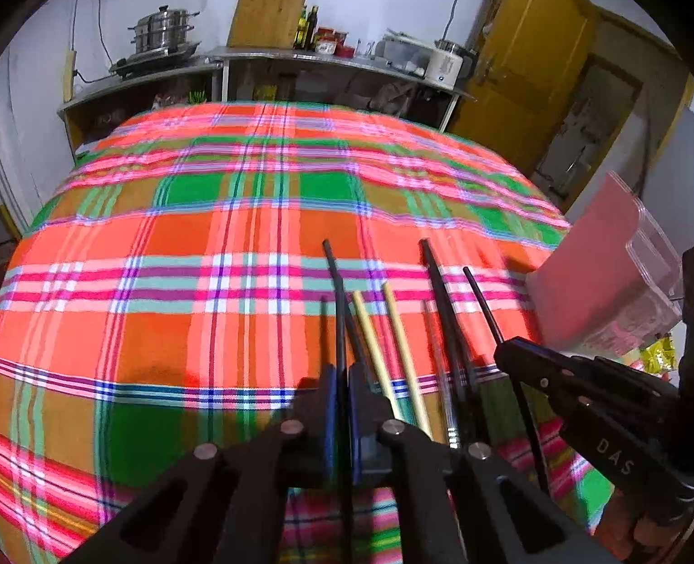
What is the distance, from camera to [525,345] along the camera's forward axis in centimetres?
13.4

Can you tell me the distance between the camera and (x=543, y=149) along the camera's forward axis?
2.366 m

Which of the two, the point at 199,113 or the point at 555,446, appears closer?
the point at 555,446

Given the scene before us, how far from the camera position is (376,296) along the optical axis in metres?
0.174

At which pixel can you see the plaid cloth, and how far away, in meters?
(172,242), 0.160 meters

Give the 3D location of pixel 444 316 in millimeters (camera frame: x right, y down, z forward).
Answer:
(65, 22, 177)

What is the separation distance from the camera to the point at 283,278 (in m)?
0.165

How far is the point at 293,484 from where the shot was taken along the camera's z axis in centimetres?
6.3

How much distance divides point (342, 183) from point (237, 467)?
0.219m

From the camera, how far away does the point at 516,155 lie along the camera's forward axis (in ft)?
4.893

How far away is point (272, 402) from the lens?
0.397 feet

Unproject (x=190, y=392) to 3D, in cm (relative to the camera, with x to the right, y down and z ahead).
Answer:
(-7.5, 5.2, 11.2)

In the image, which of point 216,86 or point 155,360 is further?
point 216,86

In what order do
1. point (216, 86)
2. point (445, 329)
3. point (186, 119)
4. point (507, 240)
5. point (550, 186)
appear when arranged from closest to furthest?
point (445, 329) < point (507, 240) < point (186, 119) < point (216, 86) < point (550, 186)

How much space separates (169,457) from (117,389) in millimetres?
45

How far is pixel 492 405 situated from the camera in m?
0.145

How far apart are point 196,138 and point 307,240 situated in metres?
0.212

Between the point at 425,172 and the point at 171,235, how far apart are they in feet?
0.843
